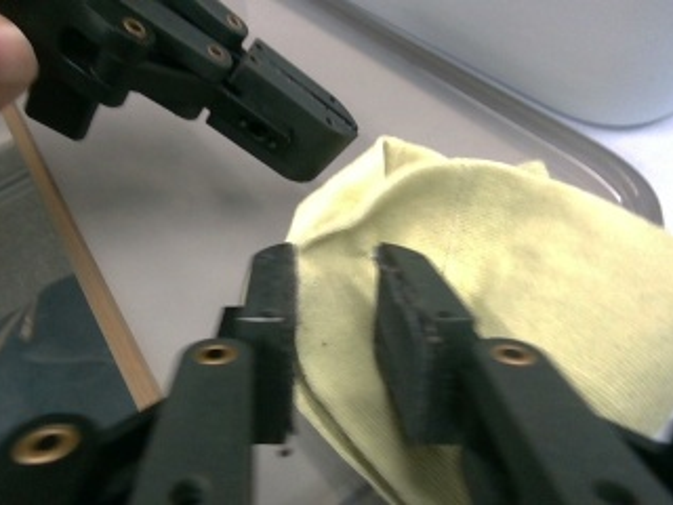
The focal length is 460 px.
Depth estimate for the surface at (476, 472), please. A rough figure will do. 3 inches
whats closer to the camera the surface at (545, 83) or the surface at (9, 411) the surface at (9, 411)
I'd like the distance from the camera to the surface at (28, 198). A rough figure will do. 7 inches
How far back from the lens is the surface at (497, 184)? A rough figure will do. 4 inches
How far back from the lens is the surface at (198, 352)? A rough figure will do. 3 inches
